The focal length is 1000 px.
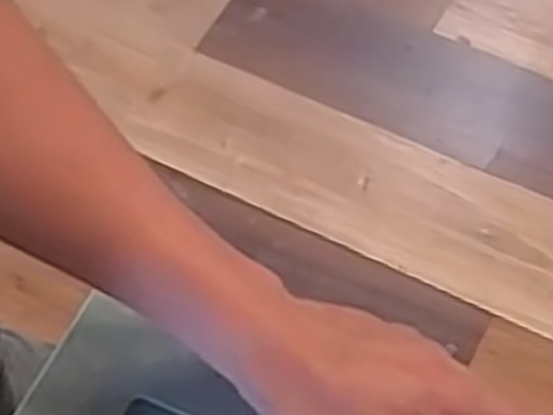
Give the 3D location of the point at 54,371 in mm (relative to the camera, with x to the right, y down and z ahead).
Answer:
(-111, 83, 536)

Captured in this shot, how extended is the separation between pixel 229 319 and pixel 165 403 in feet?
0.29

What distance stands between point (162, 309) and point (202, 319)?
0.059 feet

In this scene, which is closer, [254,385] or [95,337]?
[254,385]

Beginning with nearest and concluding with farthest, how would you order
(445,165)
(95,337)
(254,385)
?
1. (254,385)
2. (95,337)
3. (445,165)

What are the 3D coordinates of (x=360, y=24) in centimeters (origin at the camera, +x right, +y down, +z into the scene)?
(13.8, -30.3, 164.4)

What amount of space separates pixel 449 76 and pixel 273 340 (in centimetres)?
117.8

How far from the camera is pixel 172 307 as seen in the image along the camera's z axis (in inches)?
17.97

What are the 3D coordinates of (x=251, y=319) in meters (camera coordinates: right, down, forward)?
(-0.010, 0.050, 0.458)

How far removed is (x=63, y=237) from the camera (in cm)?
43.7

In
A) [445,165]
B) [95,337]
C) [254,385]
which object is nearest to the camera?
[254,385]

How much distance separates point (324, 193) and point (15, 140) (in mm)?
1140

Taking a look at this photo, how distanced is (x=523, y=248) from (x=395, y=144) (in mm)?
262

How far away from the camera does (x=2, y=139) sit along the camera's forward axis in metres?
0.41

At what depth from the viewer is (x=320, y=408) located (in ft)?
1.49

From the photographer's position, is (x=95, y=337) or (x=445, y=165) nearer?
(x=95, y=337)

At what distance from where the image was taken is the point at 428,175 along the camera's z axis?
153.3 centimetres

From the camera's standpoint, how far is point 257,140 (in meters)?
1.58

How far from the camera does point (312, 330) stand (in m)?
0.47

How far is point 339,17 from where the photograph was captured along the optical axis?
1662 millimetres

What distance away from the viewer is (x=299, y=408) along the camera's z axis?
457 millimetres

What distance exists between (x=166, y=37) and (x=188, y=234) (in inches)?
51.11
